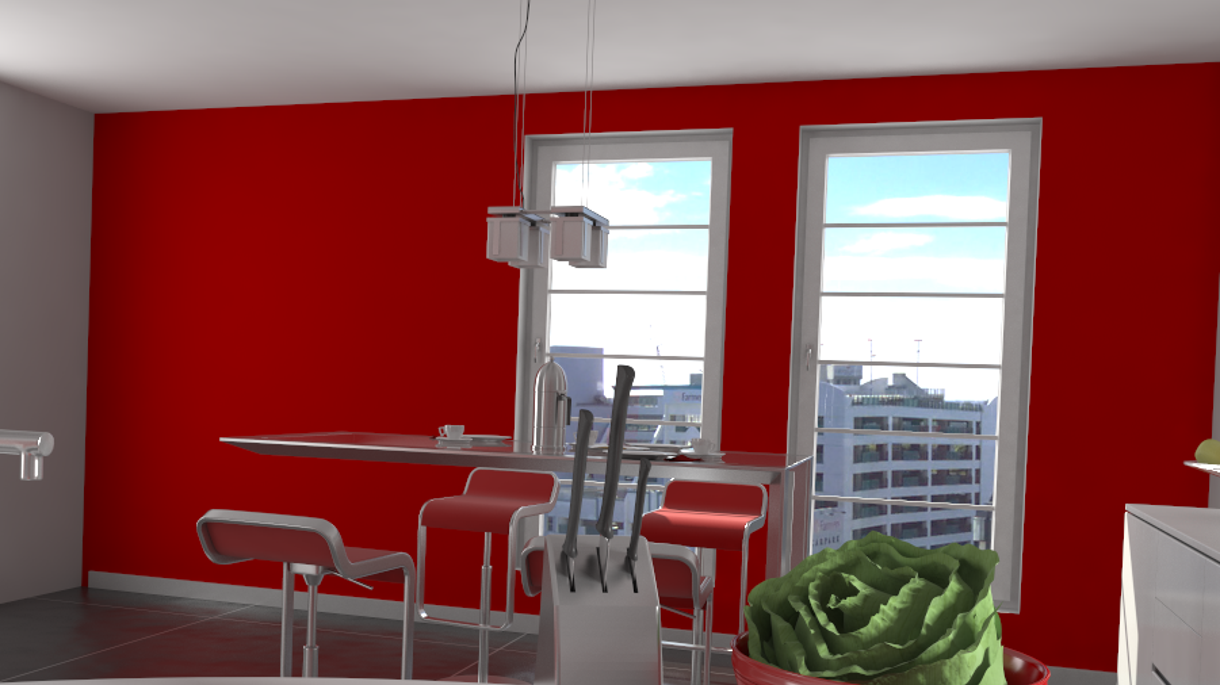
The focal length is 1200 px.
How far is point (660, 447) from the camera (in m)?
3.89
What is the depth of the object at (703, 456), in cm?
351.8
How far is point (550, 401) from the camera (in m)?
3.66
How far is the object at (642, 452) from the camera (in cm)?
338.6
